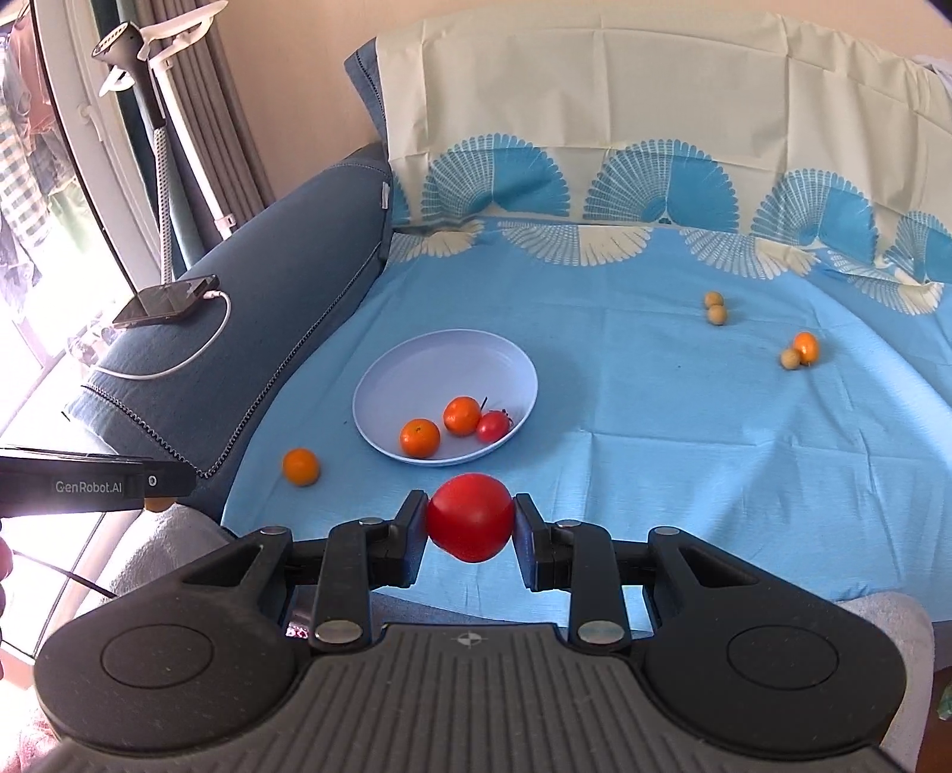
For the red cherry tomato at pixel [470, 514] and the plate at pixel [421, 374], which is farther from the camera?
The plate
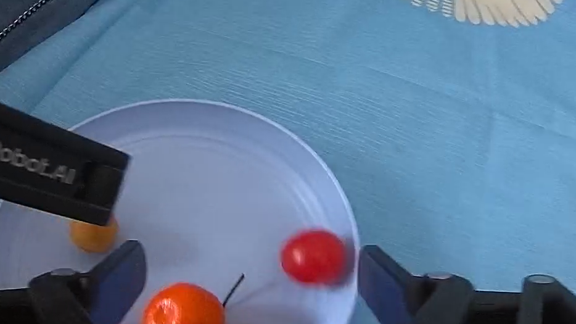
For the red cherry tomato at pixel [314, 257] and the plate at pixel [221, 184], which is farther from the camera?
The plate
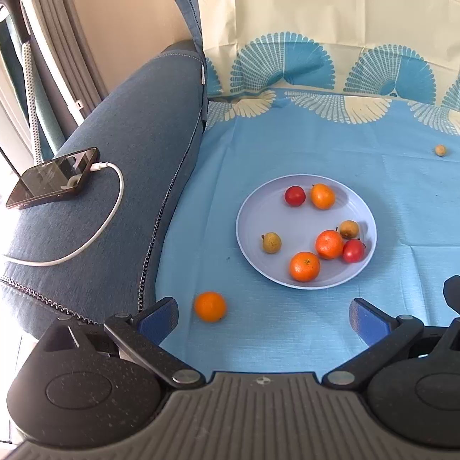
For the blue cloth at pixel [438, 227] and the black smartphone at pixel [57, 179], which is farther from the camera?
The blue cloth
